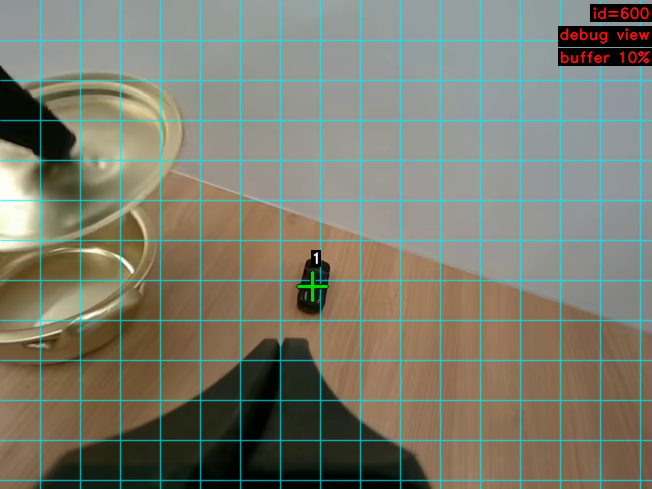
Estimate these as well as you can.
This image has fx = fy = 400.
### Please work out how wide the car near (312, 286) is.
0.026 m

